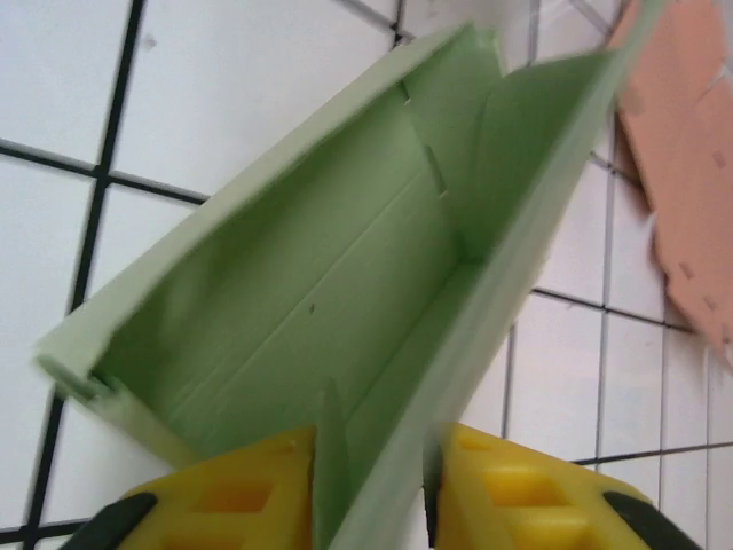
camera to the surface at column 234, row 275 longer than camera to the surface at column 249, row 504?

yes

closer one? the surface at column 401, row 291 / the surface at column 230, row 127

The surface at column 230, row 127 is closer to the camera.

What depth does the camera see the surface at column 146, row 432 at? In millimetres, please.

Roughly 132 millimetres from the viewpoint.

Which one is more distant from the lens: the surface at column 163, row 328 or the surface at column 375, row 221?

Farther: the surface at column 375, row 221

